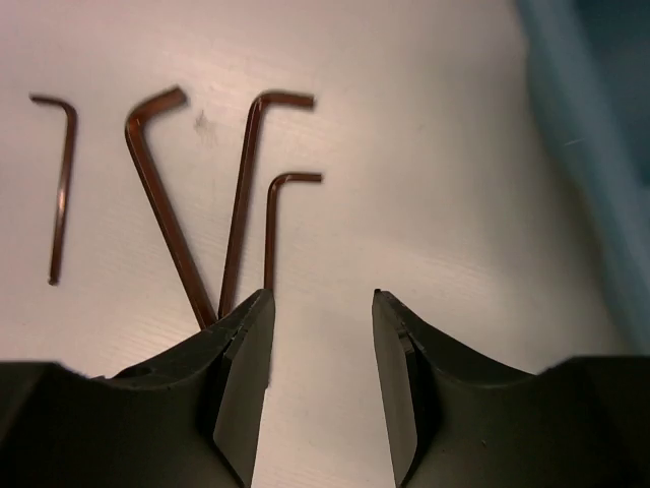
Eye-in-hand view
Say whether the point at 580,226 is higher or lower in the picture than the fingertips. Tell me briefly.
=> The point at 580,226 is higher in the picture.
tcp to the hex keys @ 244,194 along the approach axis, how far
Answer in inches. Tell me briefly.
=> Close to 4.4 inches.
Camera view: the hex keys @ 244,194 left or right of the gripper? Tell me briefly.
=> Hmm, left.
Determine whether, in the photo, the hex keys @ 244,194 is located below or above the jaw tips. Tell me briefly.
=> In the photo, the hex keys @ 244,194 is above the jaw tips.
